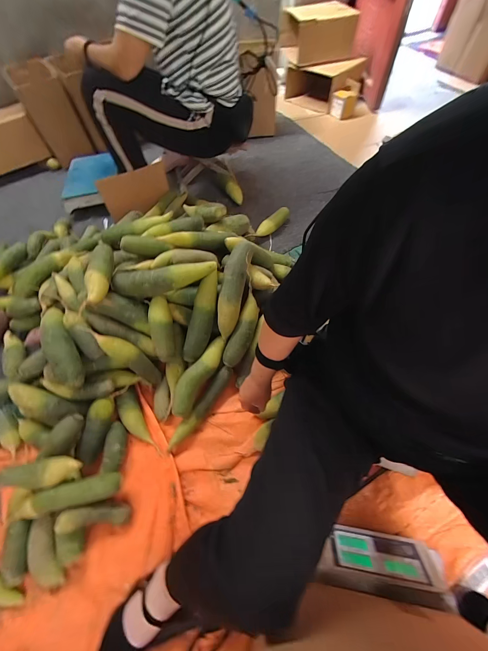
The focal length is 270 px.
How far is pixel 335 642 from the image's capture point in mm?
296

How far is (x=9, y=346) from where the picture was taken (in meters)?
0.845

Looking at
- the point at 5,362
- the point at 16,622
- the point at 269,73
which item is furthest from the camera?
the point at 269,73

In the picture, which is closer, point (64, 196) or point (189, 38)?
point (189, 38)

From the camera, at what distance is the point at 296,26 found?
4.734ft

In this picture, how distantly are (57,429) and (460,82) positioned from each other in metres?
2.956

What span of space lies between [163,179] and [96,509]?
116.9 cm

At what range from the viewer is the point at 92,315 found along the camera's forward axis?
732 millimetres

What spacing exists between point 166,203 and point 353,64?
1.402 meters

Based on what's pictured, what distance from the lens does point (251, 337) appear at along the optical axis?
2.431 feet

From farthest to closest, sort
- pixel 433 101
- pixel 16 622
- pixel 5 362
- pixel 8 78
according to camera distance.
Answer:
pixel 433 101, pixel 8 78, pixel 5 362, pixel 16 622

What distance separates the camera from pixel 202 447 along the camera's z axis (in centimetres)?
72.2

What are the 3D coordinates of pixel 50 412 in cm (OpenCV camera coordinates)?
(-50.6, 22.8, 70.6)

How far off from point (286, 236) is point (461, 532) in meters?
1.032

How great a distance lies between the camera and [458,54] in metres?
1.810

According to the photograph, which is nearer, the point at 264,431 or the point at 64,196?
the point at 264,431

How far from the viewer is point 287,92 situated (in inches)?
68.76

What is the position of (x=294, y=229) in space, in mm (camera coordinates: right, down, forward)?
(212, -404, 1136)

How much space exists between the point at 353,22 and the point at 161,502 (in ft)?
7.370

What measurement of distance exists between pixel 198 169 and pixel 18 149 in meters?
0.980

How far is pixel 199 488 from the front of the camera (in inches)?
26.55

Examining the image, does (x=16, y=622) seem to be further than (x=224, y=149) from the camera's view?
No

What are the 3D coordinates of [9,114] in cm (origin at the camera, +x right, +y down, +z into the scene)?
(-123.7, -111.0, 142.4)
